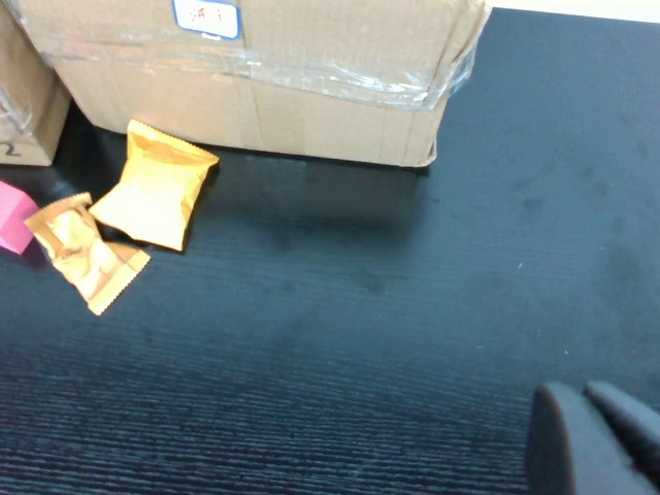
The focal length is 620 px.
Depth of the point at x=571, y=355 from the viewer? (in m) Answer: approximately 0.459 m
how far between the point at x=402, y=405 and the point at x=591, y=398
(in m) Answer: approximately 0.341 m
What is the distance between the camera and the point at x=591, y=398? (in m) Answer: approximately 0.107 m
Which lies at the greater depth: the point at x=361, y=201 or the point at x=402, y=405? Answer: the point at x=361, y=201
the point at x=498, y=107 further than 0.2 m from cam Answer: yes
At what distance from the camera does the point at x=268, y=210 appear? (in m) Answer: approximately 0.507 m
Can you tell how far the point at x=269, y=326 is from the camera? (in m) Answer: approximately 0.463 m
